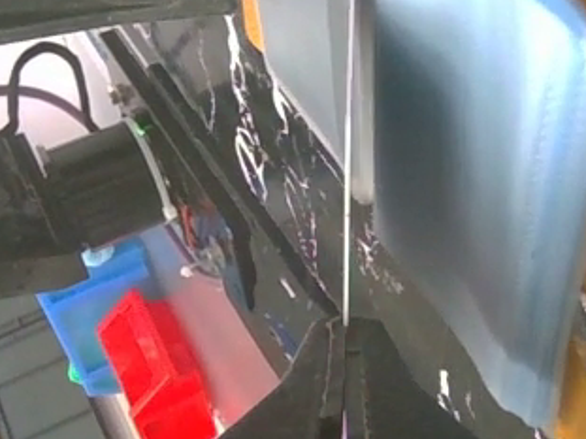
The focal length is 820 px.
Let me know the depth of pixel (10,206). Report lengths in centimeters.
41.2 centimeters
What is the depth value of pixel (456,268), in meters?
0.141 meters
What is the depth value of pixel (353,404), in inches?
3.9 inches
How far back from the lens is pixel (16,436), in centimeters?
262.1 centimeters
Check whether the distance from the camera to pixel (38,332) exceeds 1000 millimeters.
yes
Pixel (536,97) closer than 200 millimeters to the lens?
yes
